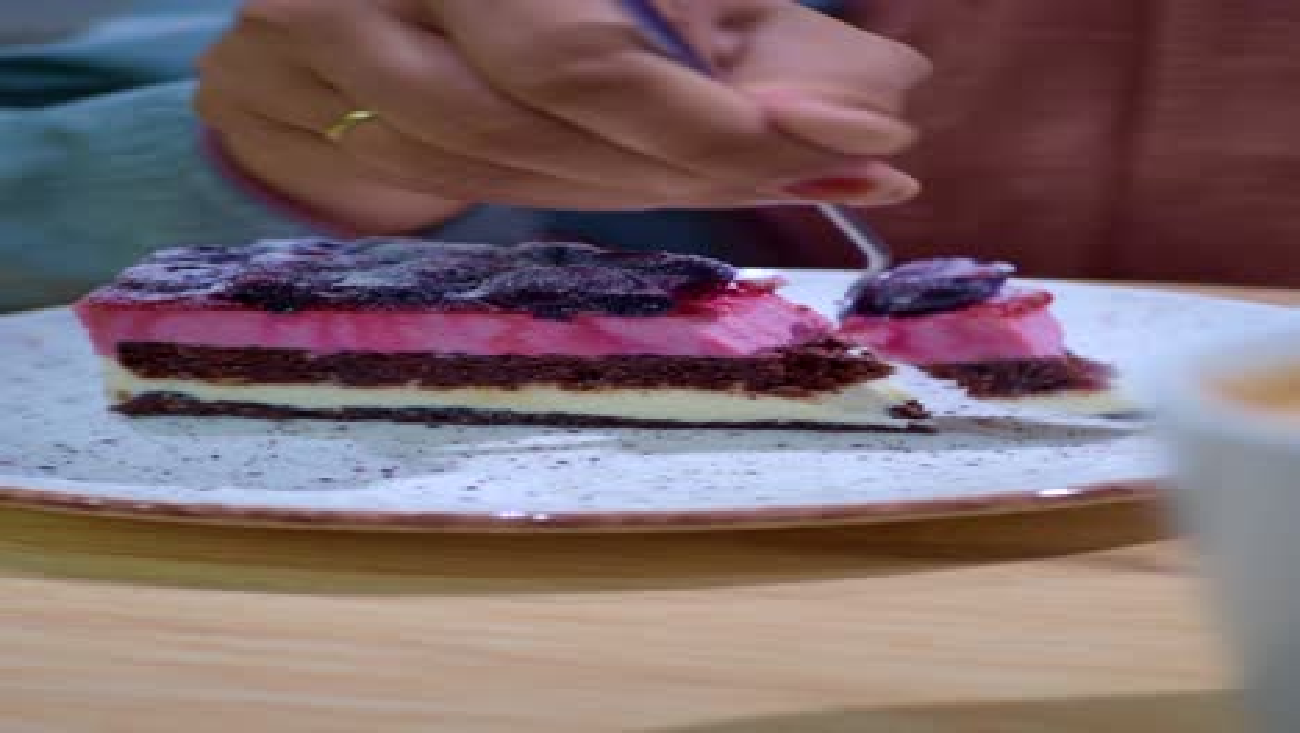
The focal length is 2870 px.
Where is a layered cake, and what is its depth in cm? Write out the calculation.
Position in the image: (476, 340)
Edges: (76, 306), (884, 365)
Size in the image = √((884 - 76)² + (365 - 306)²) = 810 px
Actual size ≈ 11.0 cm
Depth = focal length × actual size / size in the image = 2870 × 11.0 / 810 = 39.0 cm
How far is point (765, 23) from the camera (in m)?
0.358
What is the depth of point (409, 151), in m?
0.395
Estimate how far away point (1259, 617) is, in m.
0.238
